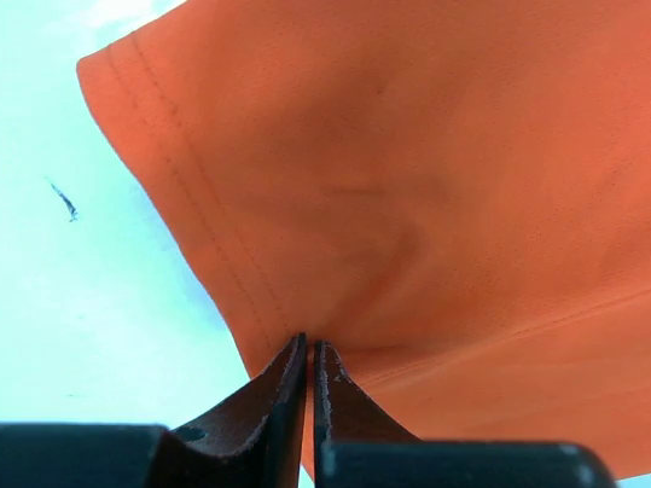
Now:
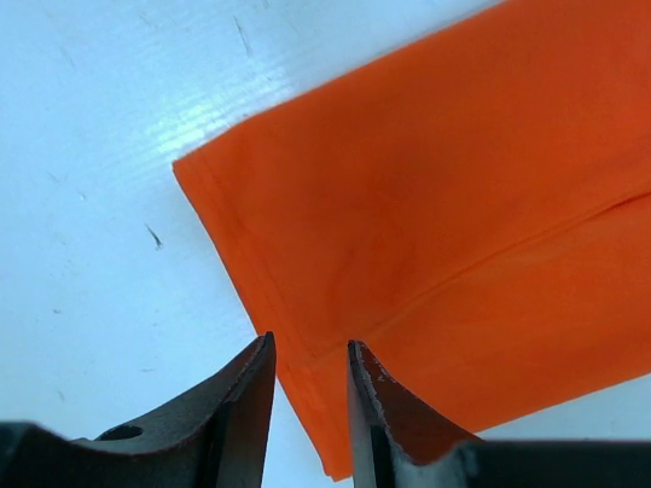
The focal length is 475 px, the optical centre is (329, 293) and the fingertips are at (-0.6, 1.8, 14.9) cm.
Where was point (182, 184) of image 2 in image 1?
[94, 102]
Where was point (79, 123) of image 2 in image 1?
out of view
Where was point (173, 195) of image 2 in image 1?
[83, 123]
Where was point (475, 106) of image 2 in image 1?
out of view
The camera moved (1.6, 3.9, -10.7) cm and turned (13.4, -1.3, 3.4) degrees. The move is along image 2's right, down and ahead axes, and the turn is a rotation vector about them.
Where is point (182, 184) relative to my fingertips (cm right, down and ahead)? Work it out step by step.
Same point in image 1: (94, 102)
Lens distortion: small
Without the rotation = (94, 102) rotated by (-13.4, 1.3, -3.4) degrees = (114, 236)
Parallax in x = 114 - 182 = -68 px
Pixels from centre = 114 - 329 = -215 px
Depth = (focal length · move right - pixels from centre · move ahead) / parallax = (475 · 1.6 - (-215) · (-10.7)) / (-68) = (760 - 2300.5) / (-68) = -1540.5 / (-68) = 22.7 cm
Right of the camera = (x - centre x) · depth / focal length = (182 - 329) · 22.7 / 475 = -7.0 cm
Down from the camera = (y - centre y) · depth / focal length = (184 - 293) · 22.7 / 475 = -5.2 cm
Offset = (right, down, depth) - fingertips = (-7.0, -5.2, 22.7) - (-0.6, 1.8, 14.9) = (-6.4, -7.0, 7.8) cm
If I closed now, would that point be between the fingertips? no
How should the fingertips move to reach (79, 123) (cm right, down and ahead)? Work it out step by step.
Same point in image 1: out of view, so can't triangulate
Depth ≈ 22.5 cm
Right of the camera ≈ -12.0 cm
Down from the camera ≈ -8.1 cm
Offset = (right, down, depth) - fingertips = (-12.0, -8.1, 22.5) - (-0.6, 1.8, 14.9) = (-11.4, -9.9, 7.6) cm
If I closed now, would that point be between the fingertips? no
